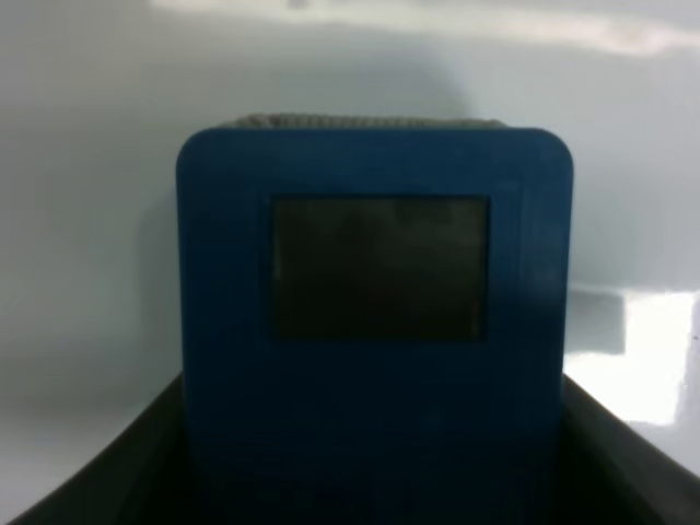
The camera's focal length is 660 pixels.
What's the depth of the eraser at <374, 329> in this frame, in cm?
9.8 cm from the camera.
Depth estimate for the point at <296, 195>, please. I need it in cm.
I'd estimate 9.5 cm.
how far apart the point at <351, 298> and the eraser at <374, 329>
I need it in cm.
They're about 0.6 cm apart.
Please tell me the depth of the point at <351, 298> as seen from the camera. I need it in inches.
3.9 in or so.
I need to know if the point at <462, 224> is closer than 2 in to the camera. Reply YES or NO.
NO
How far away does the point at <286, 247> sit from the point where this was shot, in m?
The point at <286, 247> sits about 0.097 m away.
